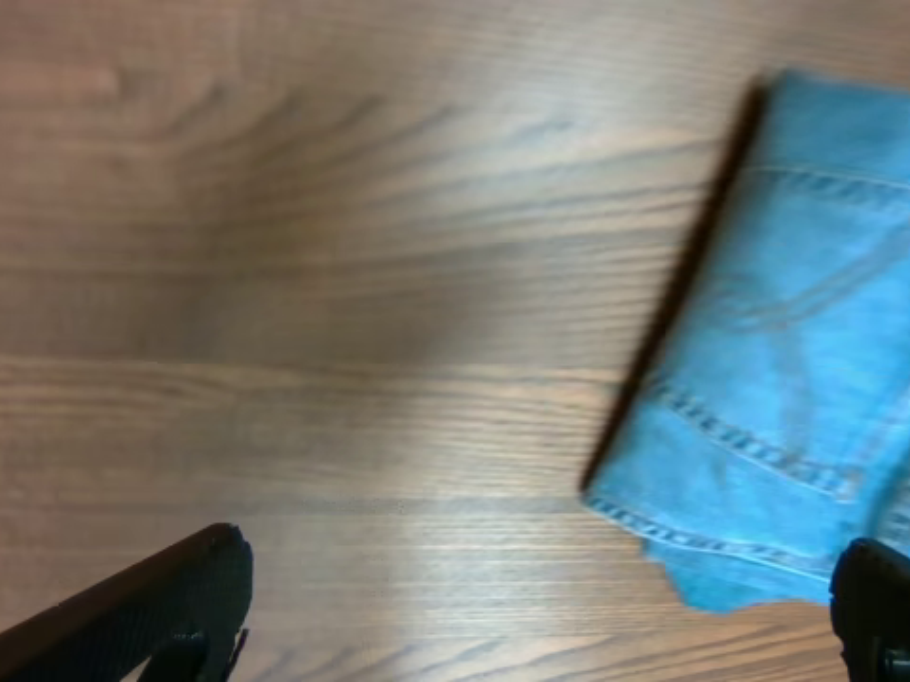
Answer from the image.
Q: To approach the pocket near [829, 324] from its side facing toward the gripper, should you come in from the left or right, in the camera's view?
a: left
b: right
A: a
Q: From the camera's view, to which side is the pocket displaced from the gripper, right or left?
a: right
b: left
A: a
